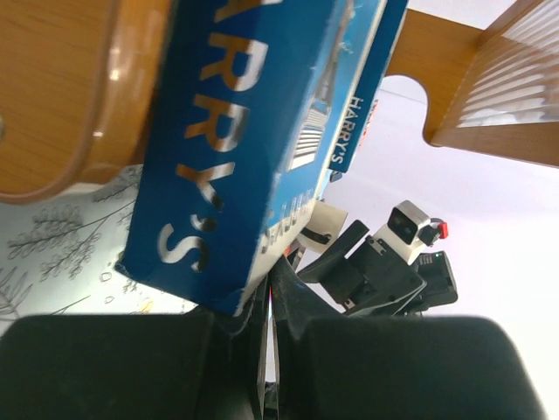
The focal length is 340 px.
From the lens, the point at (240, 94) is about 7 centimeters away.
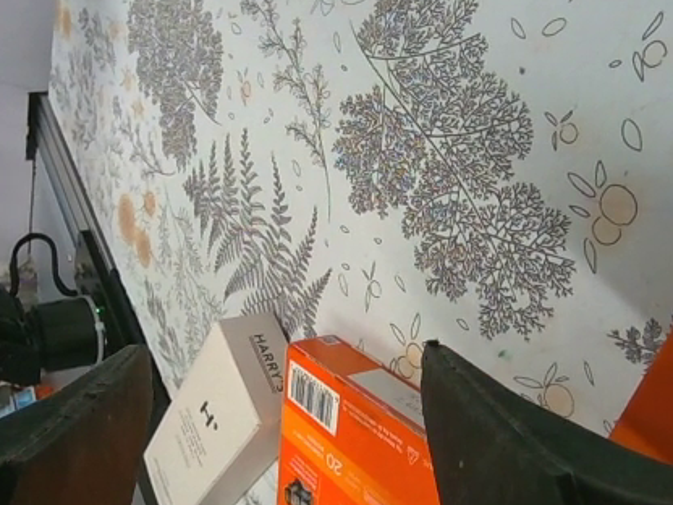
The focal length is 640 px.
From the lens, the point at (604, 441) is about 9 centimeters away.
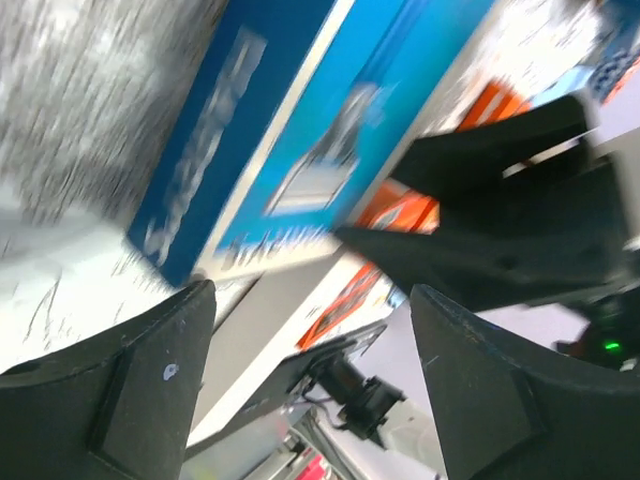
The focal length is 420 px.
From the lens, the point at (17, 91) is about 10 centimeters away.
